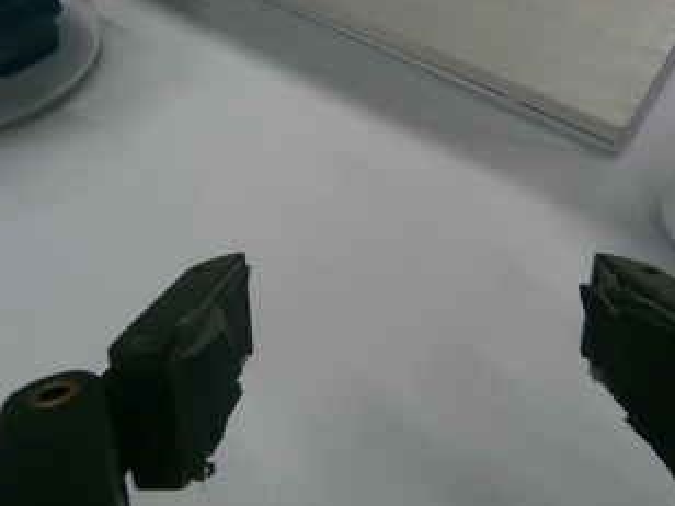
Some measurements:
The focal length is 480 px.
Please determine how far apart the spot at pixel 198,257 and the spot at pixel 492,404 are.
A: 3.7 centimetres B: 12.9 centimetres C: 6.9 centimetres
B
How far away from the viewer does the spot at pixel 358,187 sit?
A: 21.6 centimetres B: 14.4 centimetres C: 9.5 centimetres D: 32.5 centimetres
A
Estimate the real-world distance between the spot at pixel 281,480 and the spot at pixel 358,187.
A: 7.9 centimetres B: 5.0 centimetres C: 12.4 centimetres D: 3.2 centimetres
C
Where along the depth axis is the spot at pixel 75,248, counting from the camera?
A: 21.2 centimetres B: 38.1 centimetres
A
